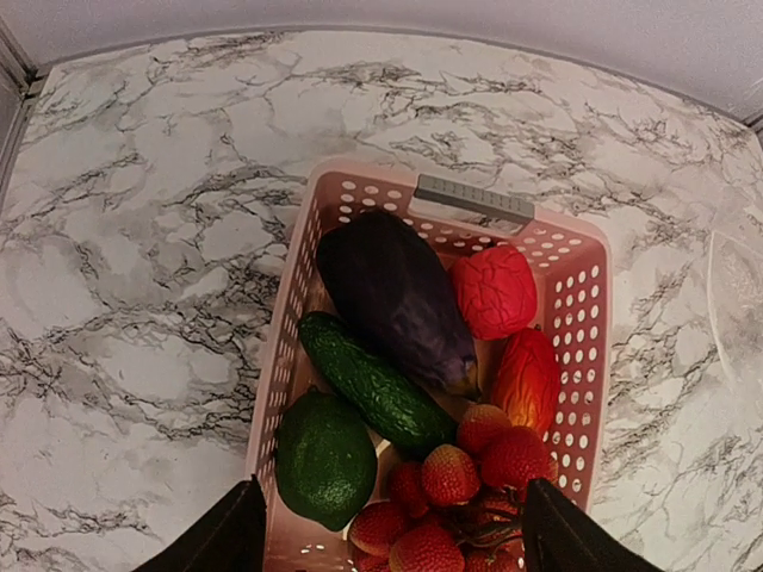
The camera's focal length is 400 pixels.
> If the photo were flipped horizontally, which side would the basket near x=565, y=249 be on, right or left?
left
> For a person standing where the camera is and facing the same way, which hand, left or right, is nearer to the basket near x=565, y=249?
right
